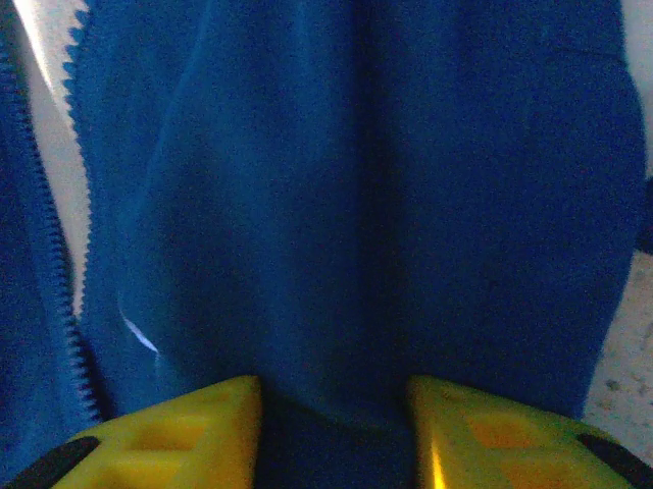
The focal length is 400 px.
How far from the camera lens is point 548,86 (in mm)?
83

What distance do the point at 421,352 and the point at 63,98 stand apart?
0.488ft

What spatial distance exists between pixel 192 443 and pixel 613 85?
0.346 ft

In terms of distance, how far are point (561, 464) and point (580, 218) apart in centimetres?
5.0

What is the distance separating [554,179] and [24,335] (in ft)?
0.575

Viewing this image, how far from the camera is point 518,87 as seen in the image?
0.084m

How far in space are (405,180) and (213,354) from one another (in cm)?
6.4

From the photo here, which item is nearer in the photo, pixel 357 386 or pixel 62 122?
pixel 357 386

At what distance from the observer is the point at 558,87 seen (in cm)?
8.3

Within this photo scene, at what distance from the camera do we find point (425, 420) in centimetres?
7.4

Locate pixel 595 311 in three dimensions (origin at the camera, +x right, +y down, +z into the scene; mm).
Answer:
(54, 13, 80)

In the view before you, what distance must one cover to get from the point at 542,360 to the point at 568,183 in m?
0.038

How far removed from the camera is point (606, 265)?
0.265 ft

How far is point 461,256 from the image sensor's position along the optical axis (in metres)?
0.090

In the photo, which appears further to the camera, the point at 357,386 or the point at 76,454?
the point at 357,386

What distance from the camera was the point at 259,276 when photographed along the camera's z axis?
0.095 m

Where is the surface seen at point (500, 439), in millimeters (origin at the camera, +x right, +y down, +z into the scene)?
(30, 34, 70)

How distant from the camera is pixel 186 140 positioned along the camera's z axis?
0.100 m

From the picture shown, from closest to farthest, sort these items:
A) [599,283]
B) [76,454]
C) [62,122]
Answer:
1. [76,454]
2. [599,283]
3. [62,122]

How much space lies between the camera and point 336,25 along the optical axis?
0.080 metres

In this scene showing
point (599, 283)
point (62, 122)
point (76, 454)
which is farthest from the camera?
point (62, 122)

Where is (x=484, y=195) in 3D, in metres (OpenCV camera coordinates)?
(0.034, -0.012, 0.087)

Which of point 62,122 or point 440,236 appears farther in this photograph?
point 62,122
